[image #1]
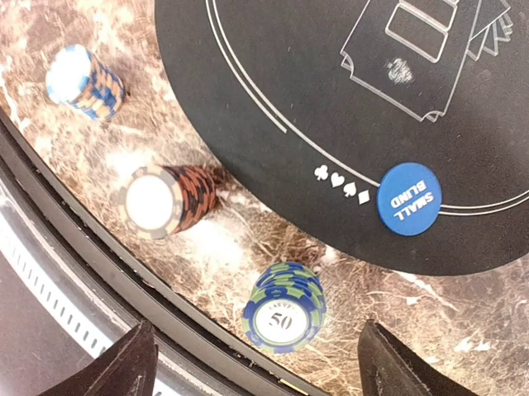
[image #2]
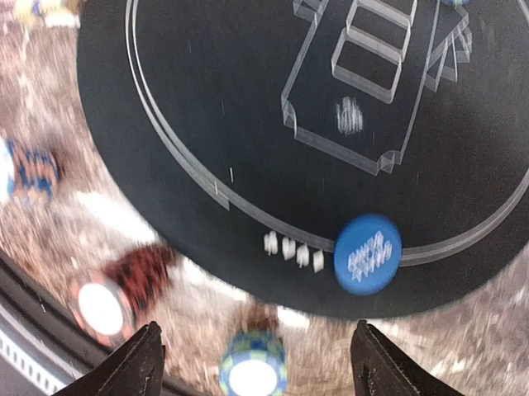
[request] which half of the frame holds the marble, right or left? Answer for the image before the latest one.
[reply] right
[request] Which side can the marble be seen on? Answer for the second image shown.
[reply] right
